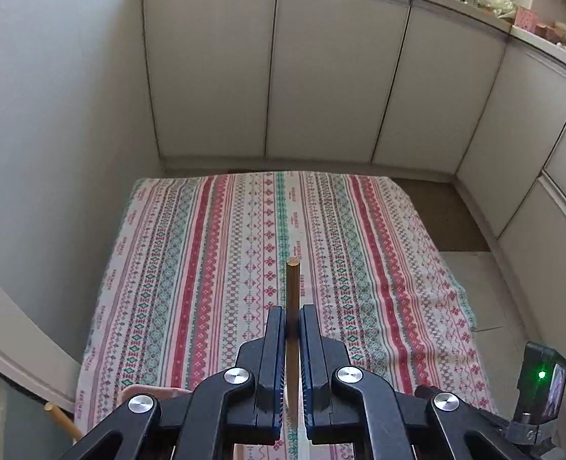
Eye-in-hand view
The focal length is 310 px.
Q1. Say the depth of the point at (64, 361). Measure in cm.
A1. 31.9

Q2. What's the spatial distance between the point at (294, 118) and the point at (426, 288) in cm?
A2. 72.6

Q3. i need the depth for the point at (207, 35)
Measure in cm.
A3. 77.4

